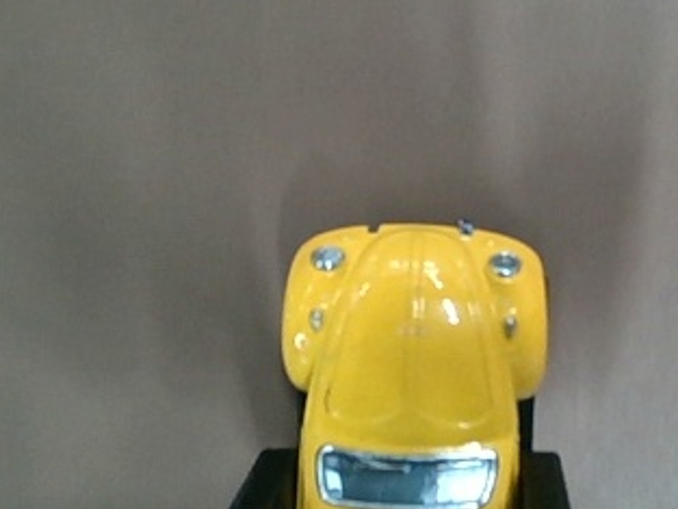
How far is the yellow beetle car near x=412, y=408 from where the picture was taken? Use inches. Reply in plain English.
The yellow beetle car near x=412, y=408 has a depth from the camera of 5 inches.
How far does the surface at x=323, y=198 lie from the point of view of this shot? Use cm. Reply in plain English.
Looking through the camera, the surface at x=323, y=198 is about 16 centimeters away.
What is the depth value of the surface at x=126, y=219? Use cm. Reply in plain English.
From where the picture was taken, the surface at x=126, y=219 is about 16 centimeters away.
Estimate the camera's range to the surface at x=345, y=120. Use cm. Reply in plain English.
Seen from the camera, the surface at x=345, y=120 lies at a depth of 15 centimeters.
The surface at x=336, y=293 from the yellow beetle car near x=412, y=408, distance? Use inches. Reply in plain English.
The surface at x=336, y=293 and the yellow beetle car near x=412, y=408 sit about 1 inch from each other.
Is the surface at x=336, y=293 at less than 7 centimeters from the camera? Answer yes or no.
No
